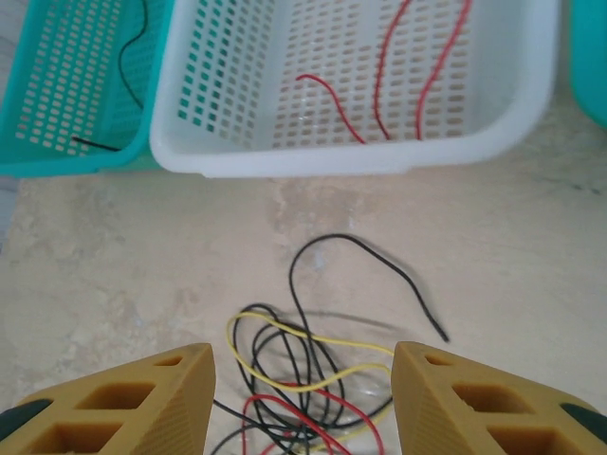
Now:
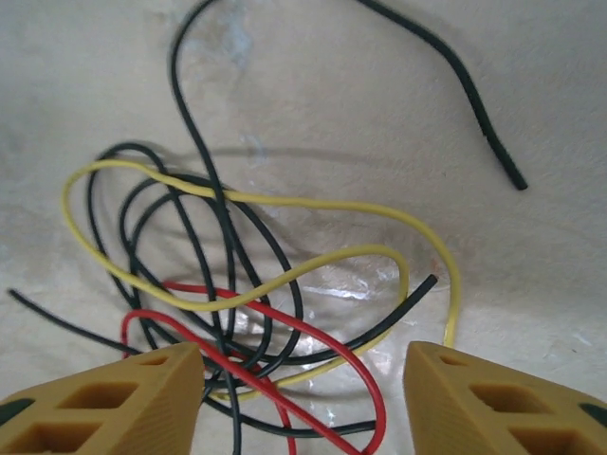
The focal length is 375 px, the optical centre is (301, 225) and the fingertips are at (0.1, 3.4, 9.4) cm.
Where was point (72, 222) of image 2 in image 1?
[226, 344]
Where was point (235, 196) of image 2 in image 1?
[313, 337]
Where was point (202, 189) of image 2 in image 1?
[297, 331]
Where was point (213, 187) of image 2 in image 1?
[304, 330]
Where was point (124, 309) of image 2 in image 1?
[245, 396]
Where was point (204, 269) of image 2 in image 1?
[296, 374]
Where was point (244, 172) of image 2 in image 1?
[318, 324]
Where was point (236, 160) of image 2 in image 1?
[314, 317]
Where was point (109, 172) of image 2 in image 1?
[247, 319]
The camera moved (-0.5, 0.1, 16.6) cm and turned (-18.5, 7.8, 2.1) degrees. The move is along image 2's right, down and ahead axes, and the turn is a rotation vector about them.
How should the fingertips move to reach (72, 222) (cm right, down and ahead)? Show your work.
Same point in image 1: (226, 344)
Lens distortion: small
Corrected for the turn = (226, 344) rotated by (18.5, -7.8, -2.1) degrees = (178, 224)
Parallax in x = 178 − 72 = 106 px
Pixels from centre = 178 − 301 = -123 px
Depth = (focal length × move right − pixels from centre × move ahead) / parallax = (375 × (-0.5) − (-123) × 16.6) / 106 = (-187.5 − (-2041.8)) / 106 = 1854.3 / 106 = 17.5 cm
Right of the camera = (x − centre x) × depth / focal length = (72 − 301) × 17.5 / 375 = -10.7 cm
Down from the camera = (y − centre y) × depth / focal length = (222 − 225) × 17.5 / 375 = -0.1 cm
From the fingertips = (right, down, depth) − fingertips = (-10.7, -0.1, 17.5) − (0.1, 3.4, 9.4) = (-10.8, -3.5, 8.1) cm
Is that point where the fingertips would close? no
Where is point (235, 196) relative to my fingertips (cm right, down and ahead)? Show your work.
Same point in image 1: (313, 337)
Lens distortion: small
Corrected for the turn = (313, 337) rotated by (18.5, -7.8, -2.1) degrees = (264, 213)
Parallax in x = 264 − 235 = 29 px
Pixels from centre = 264 − 301 = -37 px
Depth = (focal length × move right − pixels from centre × move ahead) / parallax = (375 × (-0.5) − (-37) × 16.6) / 29 = (-187.5 − (-614.2)) / 29 = 426.7 / 29 = 14.7 cm
Right of the camera = (x − centre x) × depth / focal length = (235 − 301) × 14.7 / 375 = -2.6 cm
Down from the camera = (y − centre y) × depth / focal length = (196 − 225) × 14.7 / 375 = -1.1 cm
From the fingertips = (right, down, depth) − fingertips = (-2.6, -1.1, 14.7) − (0.1, 3.4, 9.4) = (-2.7, -4.5, 5.3) cm
Is that point where the fingertips would close? no
